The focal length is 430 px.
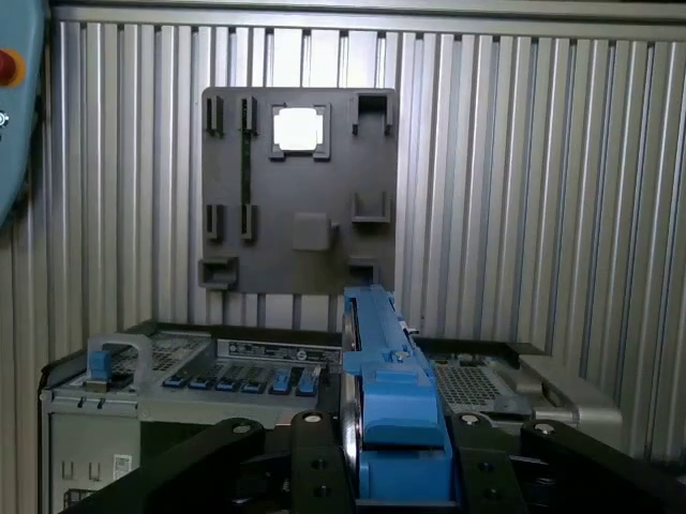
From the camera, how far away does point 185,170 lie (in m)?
0.454

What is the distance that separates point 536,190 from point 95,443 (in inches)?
18.21

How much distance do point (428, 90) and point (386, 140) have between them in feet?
0.231

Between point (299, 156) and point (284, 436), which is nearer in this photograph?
point (284, 436)

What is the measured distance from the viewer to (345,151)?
0.444 metres

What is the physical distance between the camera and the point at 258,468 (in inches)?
4.19

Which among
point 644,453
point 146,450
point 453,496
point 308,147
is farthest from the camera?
point 644,453

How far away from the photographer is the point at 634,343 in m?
0.458

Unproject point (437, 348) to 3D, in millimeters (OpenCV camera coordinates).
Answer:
(99, 89, 441)

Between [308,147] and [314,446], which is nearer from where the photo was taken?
[314,446]

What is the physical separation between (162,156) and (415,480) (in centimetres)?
44.3

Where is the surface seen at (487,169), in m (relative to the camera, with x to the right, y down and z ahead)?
(0.154, -0.099, 0.450)

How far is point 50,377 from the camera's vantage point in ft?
1.002

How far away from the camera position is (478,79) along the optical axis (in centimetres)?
44.5

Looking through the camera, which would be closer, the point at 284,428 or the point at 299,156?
the point at 284,428

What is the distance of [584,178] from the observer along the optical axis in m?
0.450

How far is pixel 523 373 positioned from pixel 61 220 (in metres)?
0.499

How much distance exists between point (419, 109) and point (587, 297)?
27.1 cm

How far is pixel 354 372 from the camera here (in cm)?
12.8

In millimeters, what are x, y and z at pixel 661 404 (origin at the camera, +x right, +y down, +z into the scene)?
(353, 156, 464)

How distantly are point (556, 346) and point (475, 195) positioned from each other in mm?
186

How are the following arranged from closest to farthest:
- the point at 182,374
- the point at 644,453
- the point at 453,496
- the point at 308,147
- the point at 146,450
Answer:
the point at 453,496
the point at 146,450
the point at 182,374
the point at 308,147
the point at 644,453

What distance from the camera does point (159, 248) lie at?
0.459 m
